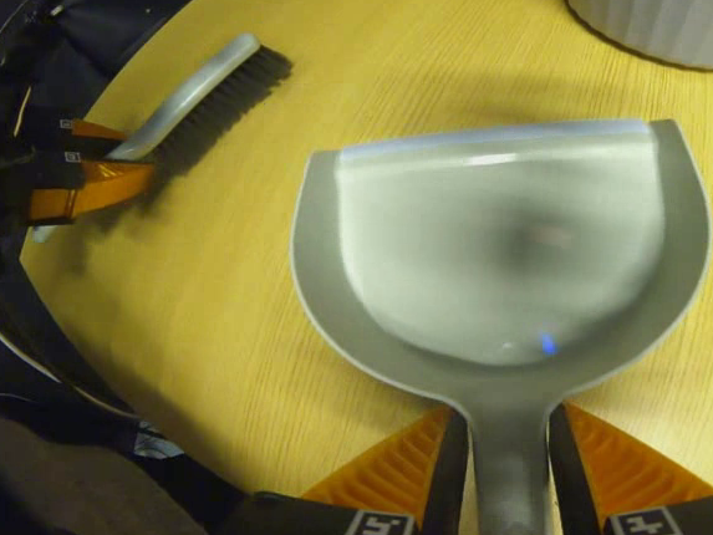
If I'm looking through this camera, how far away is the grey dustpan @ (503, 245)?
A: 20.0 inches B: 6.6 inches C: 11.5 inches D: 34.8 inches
B
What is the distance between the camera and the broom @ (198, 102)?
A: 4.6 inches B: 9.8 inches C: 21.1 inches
B
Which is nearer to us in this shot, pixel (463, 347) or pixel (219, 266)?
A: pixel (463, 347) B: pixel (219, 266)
A
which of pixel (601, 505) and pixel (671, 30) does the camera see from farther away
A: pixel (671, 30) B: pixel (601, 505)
A
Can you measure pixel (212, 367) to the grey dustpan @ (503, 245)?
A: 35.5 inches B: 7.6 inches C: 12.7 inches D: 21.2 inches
B
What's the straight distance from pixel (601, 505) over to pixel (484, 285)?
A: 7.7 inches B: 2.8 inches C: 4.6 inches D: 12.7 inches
C
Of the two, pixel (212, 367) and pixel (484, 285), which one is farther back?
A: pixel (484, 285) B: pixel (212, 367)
B
